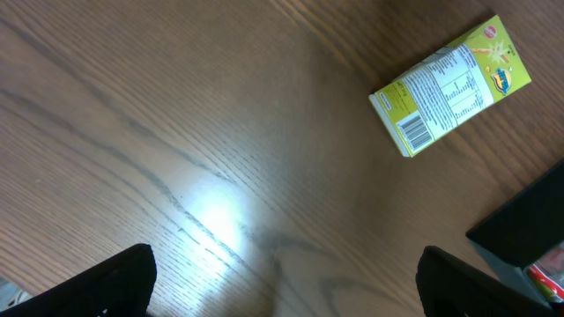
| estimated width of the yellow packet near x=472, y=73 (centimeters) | 7.5 |
